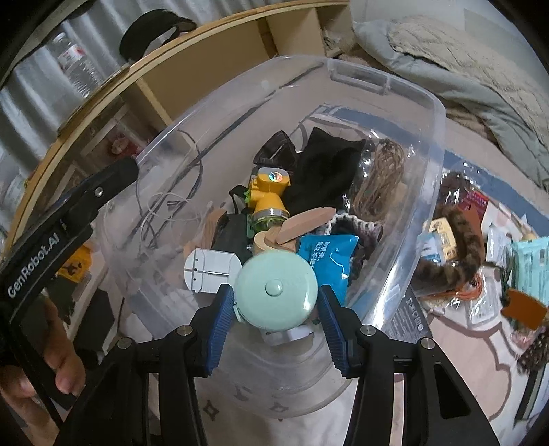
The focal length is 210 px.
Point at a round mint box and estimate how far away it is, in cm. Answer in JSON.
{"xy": [275, 285], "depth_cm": 11.3}
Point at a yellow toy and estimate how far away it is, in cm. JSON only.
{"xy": [271, 182], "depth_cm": 26.6}
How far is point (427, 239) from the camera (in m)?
0.266
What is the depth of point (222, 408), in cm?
22.5
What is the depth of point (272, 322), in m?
0.110
